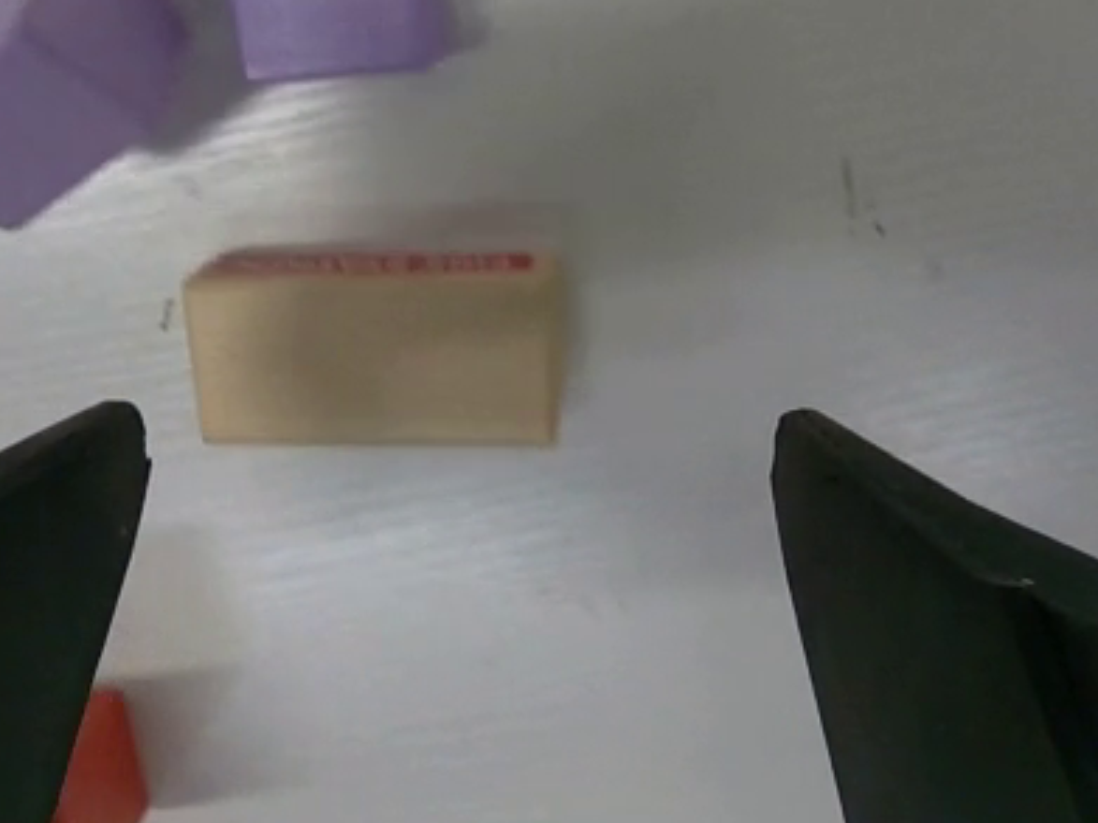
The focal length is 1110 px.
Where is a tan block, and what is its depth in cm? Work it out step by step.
Position in the image: (318, 346)
Edge pixels: (192, 346), (563, 346)
Size in the image = 563 − 192 = 371 px
True size ≈ 5.9 cm
Distance from the camera = focal length × true size / size in the image = 1110 × 5.9 / 371 = 17.7 cm
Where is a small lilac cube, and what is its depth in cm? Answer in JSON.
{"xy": [37, 74], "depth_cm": 13.5}
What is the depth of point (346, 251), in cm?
18.3
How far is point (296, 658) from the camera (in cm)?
20.9
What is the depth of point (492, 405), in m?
0.173
